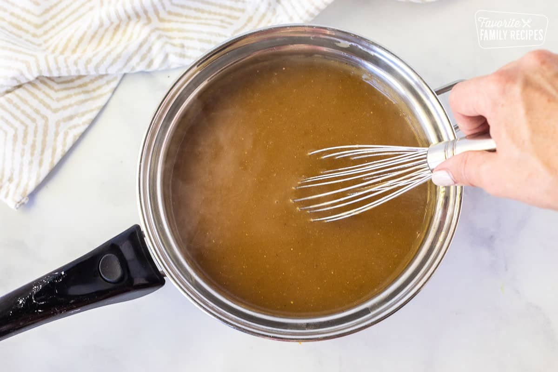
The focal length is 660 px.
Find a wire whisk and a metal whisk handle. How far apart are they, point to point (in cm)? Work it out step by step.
Wire whisk: pixel (378, 175), depth ≈ 52.0 cm
Metal whisk handle: pixel (458, 148), depth ≈ 44.5 cm
Offset in the image plane ≈ 4.5 cm
Depth offset = 52.0 - 44.5 = 7.5 cm
Distance = √(offset in the image plane² + depth offset²) = √(4.5² + 7.5²) = 8.7 cm
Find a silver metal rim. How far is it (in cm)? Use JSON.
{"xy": [253, 316], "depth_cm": 50.9}
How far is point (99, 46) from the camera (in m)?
0.558
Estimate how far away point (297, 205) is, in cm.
50.5
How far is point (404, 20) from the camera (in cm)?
58.1
